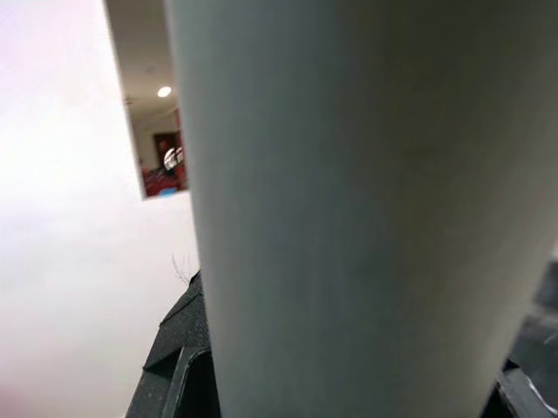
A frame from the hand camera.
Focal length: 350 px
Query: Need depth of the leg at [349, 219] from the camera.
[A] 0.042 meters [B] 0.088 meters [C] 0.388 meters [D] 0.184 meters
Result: A
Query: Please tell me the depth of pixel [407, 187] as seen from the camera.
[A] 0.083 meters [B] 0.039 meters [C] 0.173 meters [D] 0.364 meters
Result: B
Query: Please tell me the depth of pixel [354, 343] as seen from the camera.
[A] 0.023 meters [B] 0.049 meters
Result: B
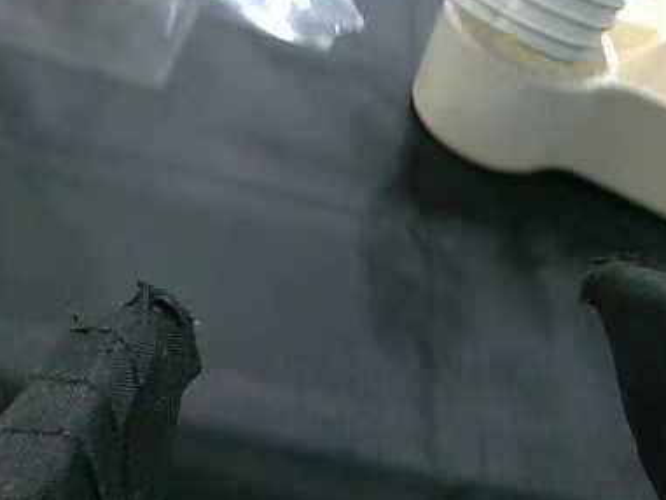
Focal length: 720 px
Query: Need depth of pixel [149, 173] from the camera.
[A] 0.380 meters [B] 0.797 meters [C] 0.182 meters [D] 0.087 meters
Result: C
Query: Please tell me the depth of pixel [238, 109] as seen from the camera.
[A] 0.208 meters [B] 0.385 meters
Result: A
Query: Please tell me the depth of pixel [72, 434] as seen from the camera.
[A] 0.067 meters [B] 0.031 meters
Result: A
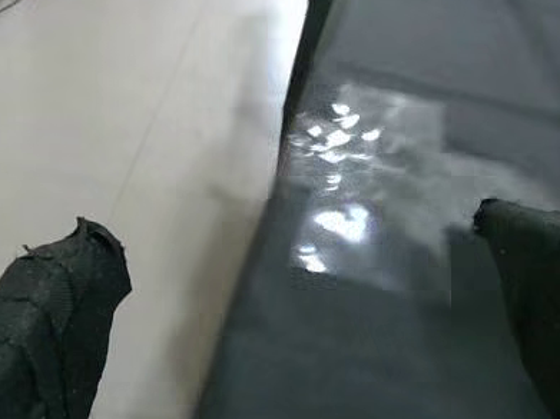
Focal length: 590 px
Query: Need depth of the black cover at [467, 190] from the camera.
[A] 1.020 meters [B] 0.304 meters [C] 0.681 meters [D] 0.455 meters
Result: B
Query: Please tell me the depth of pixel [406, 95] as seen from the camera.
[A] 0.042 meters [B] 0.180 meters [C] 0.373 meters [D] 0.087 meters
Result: C
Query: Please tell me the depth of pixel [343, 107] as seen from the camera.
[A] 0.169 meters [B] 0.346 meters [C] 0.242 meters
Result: B
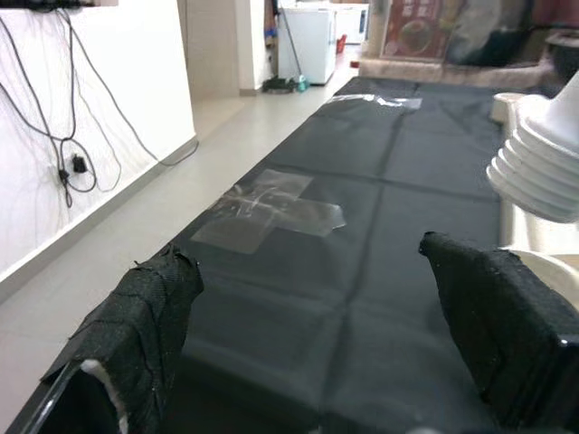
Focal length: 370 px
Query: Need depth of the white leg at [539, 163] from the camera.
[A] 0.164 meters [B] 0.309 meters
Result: A
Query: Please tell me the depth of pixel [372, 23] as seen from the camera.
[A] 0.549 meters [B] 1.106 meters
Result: B
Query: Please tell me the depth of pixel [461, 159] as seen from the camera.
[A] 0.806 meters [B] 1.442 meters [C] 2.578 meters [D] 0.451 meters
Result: D
